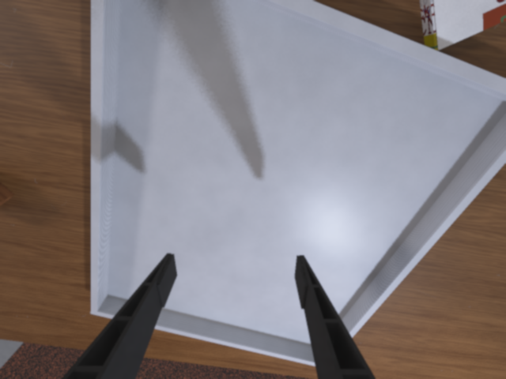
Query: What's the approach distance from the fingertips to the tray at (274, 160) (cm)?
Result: In the pointing direction, the distance still to close between the jaws and the tray at (274, 160) is 5.4cm.
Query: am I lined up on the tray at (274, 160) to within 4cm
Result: no
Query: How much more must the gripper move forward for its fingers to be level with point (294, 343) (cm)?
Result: Along the gripper's pointing direction, point (294, 343) lies ahead of the fingertips by 6.2cm.
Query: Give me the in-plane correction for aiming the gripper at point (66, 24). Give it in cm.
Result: The gripper is lined up with point (66, 24) once it moves 10.5cm to the left and 14.0cm up.
